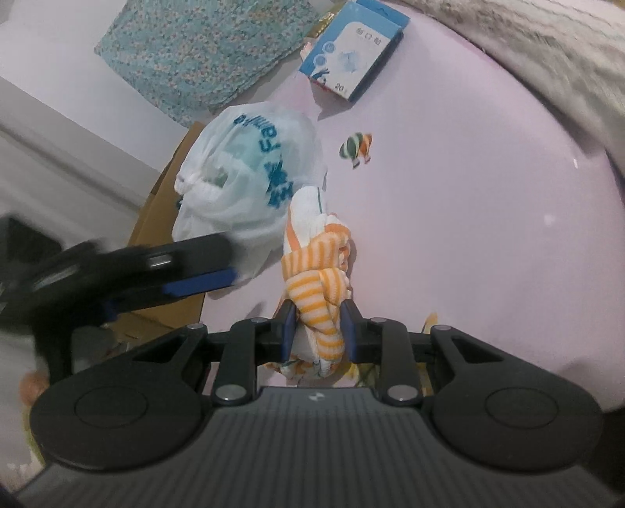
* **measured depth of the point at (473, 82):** 18.6 centimetres
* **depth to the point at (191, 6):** 133.4 centimetres
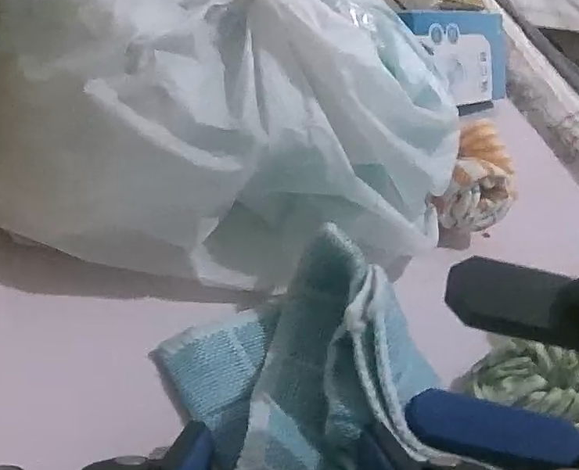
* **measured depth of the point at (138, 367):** 18.1 centimetres
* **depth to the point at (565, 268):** 33.7 centimetres
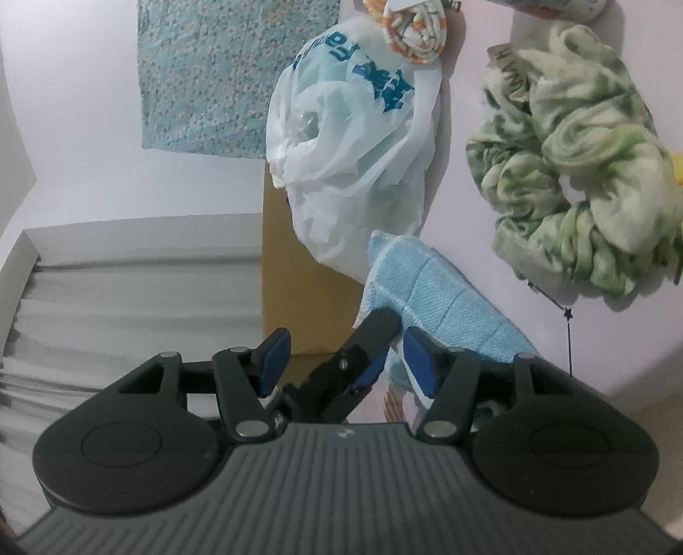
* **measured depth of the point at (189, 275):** 182.0 centimetres
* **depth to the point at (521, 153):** 8.7 centimetres
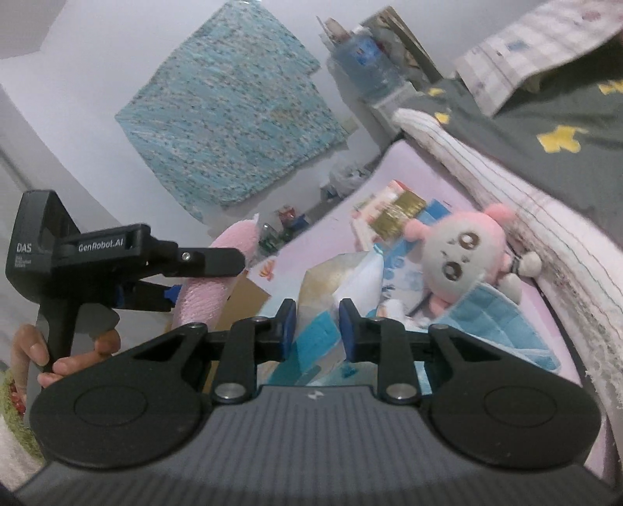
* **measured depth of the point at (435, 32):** 140.1 centimetres
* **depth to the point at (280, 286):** 67.3 centimetres
